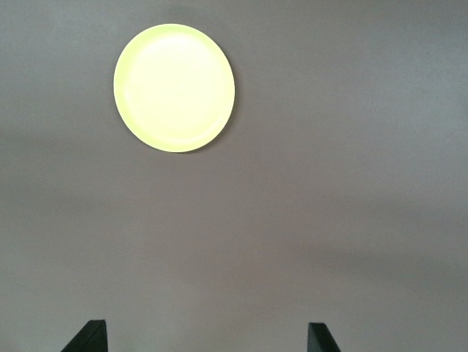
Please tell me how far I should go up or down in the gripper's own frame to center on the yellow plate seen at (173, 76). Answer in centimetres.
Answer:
In the gripper frame, the vertical correction needed to align with the yellow plate seen at (173, 76) is 21.6 centimetres up.
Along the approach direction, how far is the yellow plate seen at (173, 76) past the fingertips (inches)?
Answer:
15.2 inches along the approach axis.
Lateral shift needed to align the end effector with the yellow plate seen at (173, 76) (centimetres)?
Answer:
For the yellow plate seen at (173, 76): 7.8 centimetres left.
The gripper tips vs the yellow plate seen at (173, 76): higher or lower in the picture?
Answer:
The gripper tips are lower in the picture.
